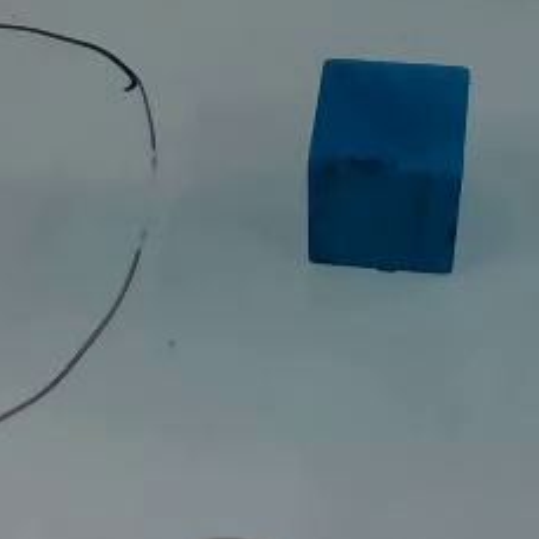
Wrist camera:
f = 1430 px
**distance camera the blue cube**
17.5 in

**How wide do my fingers need to spread to hold the blue cube?**
1.9 in

**From the image, estimate how long the blue cube really is.**
2.7 in

